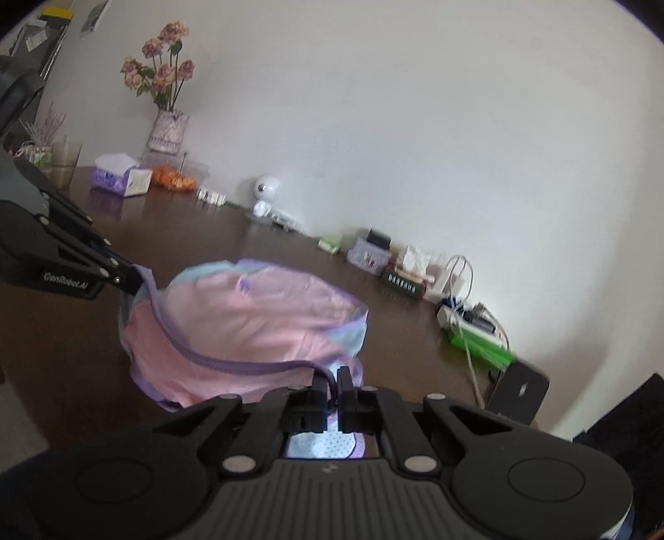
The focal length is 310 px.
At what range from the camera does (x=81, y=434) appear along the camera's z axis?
13.7cm

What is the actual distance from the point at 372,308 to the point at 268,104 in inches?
28.27

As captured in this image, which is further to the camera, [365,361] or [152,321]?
[365,361]

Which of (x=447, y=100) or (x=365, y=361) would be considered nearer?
(x=365, y=361)

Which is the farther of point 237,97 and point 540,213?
point 237,97

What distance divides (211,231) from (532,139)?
804 mm

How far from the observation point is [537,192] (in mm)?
620

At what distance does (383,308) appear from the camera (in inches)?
22.02

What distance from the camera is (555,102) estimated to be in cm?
52.0

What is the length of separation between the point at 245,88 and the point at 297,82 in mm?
190

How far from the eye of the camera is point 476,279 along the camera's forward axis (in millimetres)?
738

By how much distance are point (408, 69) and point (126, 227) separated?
77.8 centimetres

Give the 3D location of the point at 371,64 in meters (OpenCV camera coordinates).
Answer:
(0.115, -0.661, 0.665)

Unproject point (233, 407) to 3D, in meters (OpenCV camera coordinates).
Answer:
(-0.027, 0.029, 0.079)

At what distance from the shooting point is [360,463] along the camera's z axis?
2.22 inches

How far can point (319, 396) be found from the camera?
0.334ft

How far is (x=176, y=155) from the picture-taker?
0.881m

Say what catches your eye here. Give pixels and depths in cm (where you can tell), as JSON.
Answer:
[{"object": "clear plastic container", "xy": [176, 175]}, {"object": "empty-looking glass tumbler", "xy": [64, 164]}, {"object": "dark phone stand", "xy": [517, 391], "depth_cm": 29.0}, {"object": "patterned vase", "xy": [168, 131], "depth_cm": 81.9}, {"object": "purple tissue box", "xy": [119, 180], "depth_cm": 55.0}, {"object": "garment", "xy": [249, 328]}]
